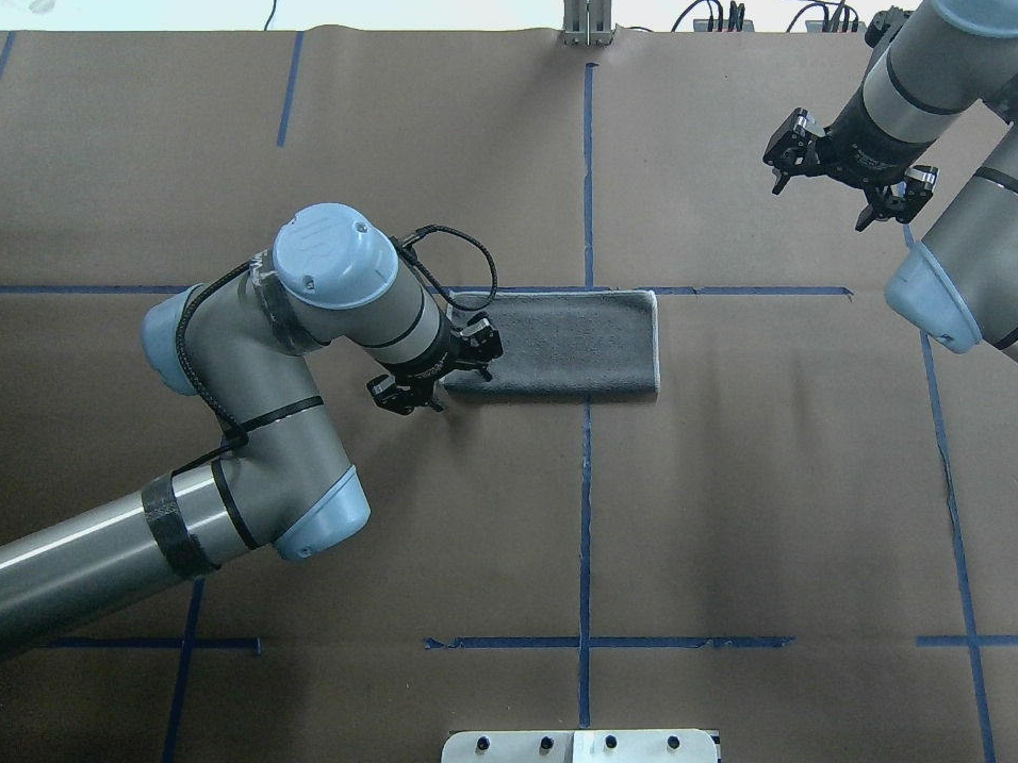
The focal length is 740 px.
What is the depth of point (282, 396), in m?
0.55
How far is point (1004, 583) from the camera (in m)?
0.79
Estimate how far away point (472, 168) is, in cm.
96.1
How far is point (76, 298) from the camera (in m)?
0.89
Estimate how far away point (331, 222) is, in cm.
52.8
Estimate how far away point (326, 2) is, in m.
1.19
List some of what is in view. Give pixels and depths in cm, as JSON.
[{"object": "aluminium frame post", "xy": [587, 20], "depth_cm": 99.1}]
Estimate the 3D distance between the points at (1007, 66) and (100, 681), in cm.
94.2
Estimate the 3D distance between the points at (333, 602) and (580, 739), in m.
0.29
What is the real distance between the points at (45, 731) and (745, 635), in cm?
68.9
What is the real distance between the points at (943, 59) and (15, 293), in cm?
101.7
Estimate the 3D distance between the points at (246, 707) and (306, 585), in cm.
12.3
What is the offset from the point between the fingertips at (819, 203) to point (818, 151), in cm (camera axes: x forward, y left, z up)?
-8.1, 2.4, 2.8
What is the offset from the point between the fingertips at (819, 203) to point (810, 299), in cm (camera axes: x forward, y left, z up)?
14.2, -3.1, -8.2
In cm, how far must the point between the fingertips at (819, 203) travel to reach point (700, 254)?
19.1
